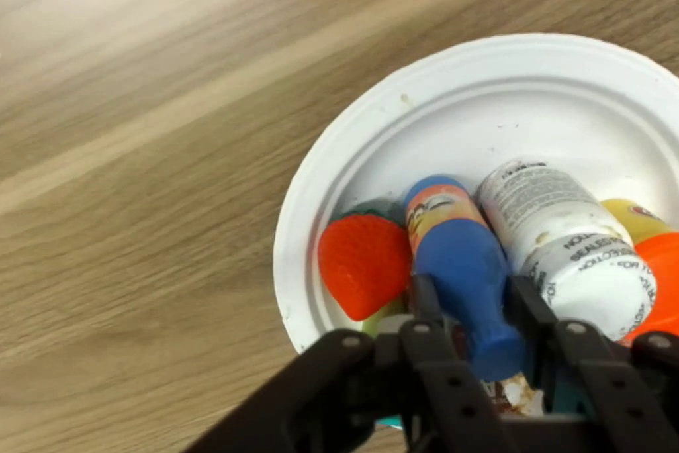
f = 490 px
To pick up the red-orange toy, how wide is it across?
I'd say 0.041 m.
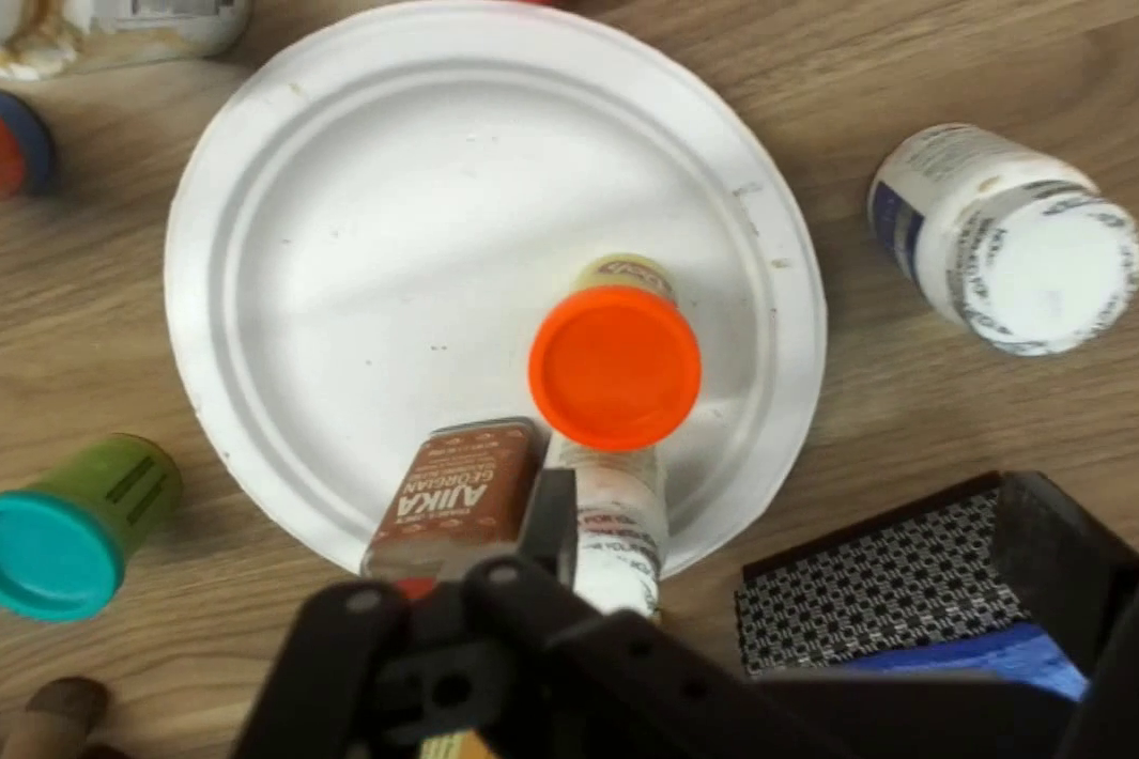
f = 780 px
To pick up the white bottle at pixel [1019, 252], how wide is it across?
I'd say 0.044 m.
